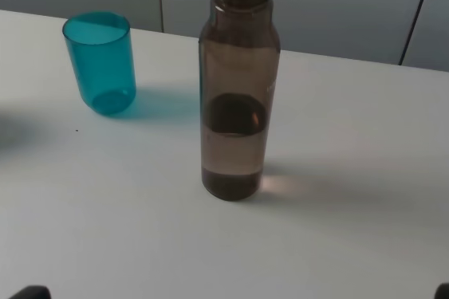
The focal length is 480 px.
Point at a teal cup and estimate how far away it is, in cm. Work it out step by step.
Pixel: (101, 63)
Opposite edges: (91, 12), (120, 112)
Size in the image = √((120 - 91)² + (112 - 12)²) = 104 px
Actual size ≈ 11.5 cm
Depth = focal length · actual size / size in the image = 480 · 11.5 / 104 = 53.1 cm
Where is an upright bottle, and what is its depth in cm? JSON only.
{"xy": [240, 103], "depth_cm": 39.8}
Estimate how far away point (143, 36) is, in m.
0.67
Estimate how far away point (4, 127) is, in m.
0.55
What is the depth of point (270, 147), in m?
0.55
